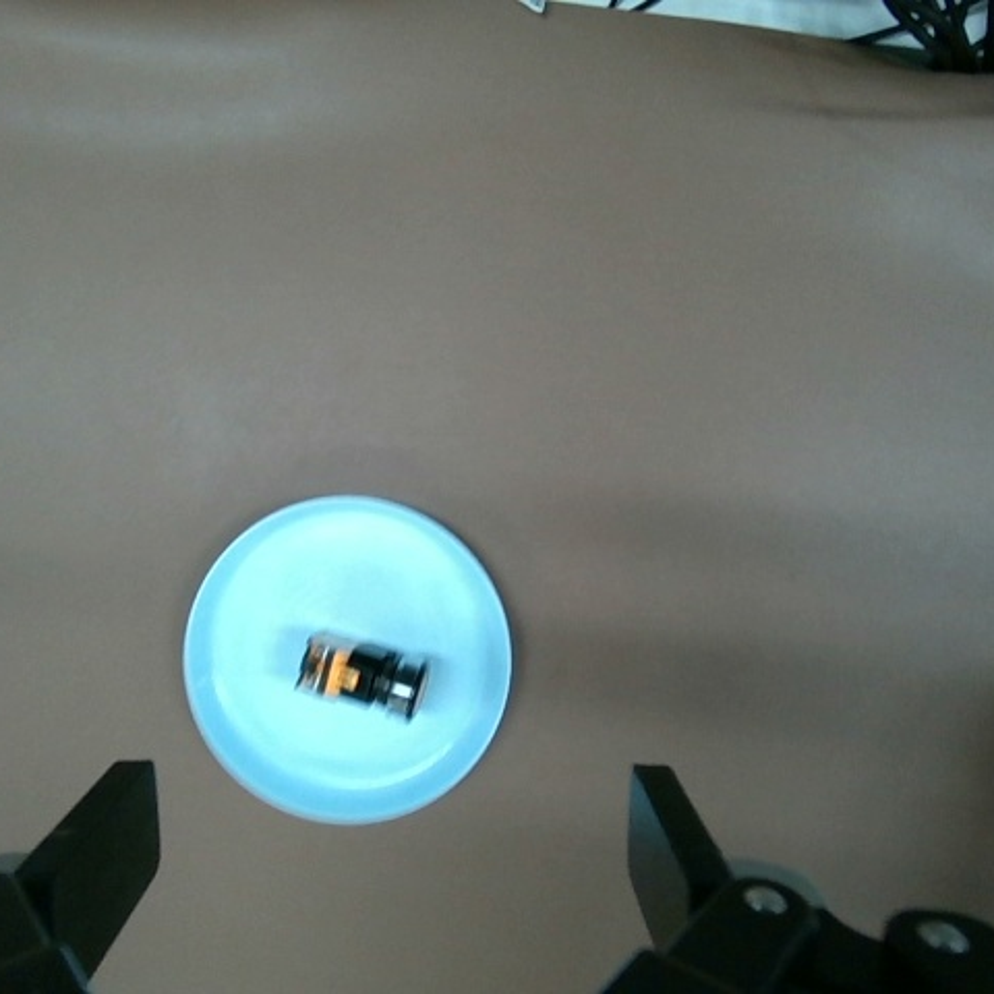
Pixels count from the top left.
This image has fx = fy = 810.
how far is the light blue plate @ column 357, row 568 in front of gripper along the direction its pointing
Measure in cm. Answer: About 30.4 centimeters.
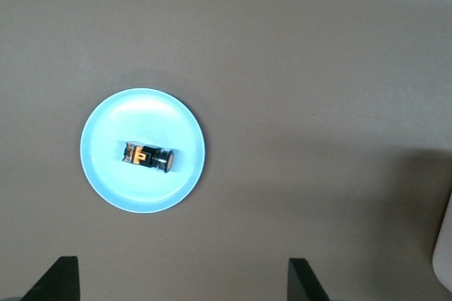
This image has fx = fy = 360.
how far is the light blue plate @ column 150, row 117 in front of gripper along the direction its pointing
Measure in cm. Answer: About 37.8 centimeters.
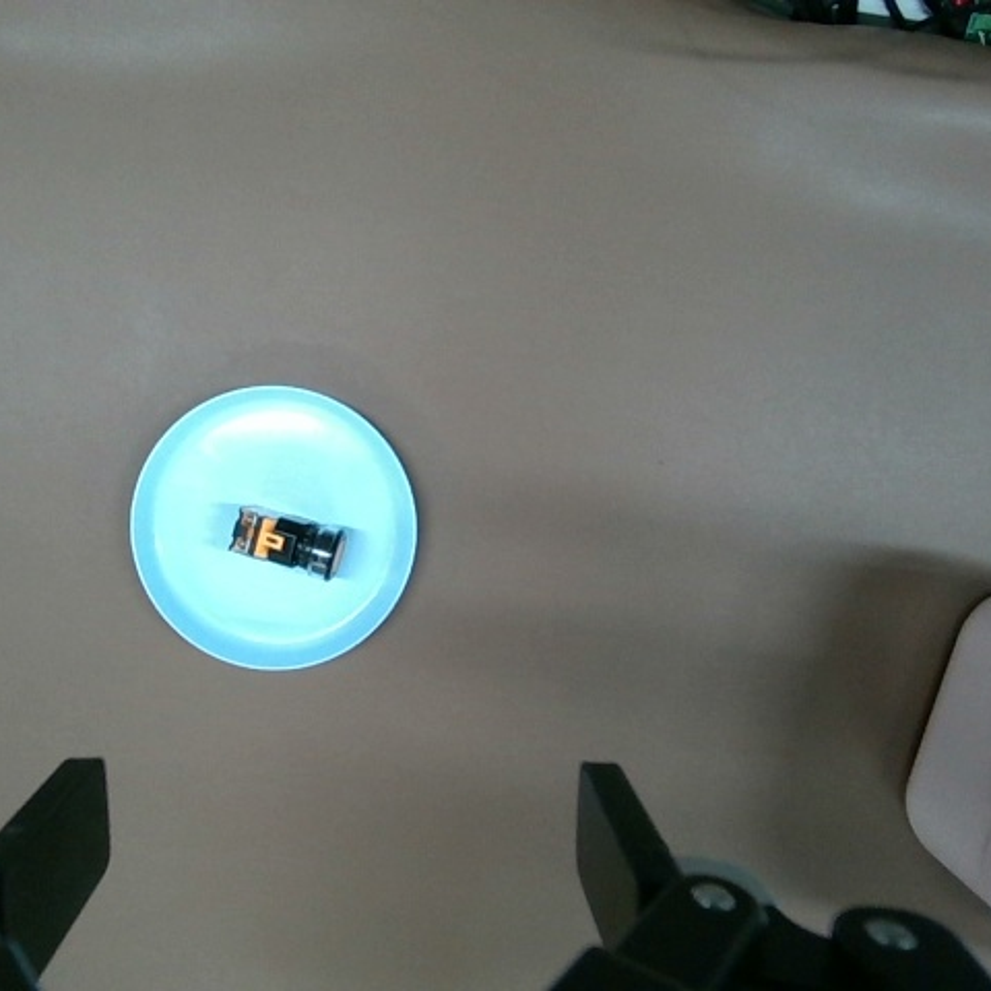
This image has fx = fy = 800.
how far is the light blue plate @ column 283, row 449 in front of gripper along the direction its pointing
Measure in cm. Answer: About 37.2 centimeters.
